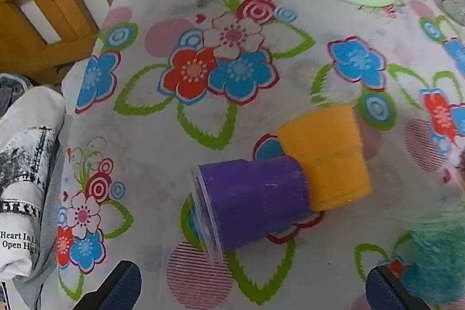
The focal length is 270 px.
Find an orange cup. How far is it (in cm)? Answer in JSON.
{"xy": [323, 139], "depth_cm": 18.5}
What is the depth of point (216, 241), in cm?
17.4
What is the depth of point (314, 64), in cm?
27.3
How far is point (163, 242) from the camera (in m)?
0.225
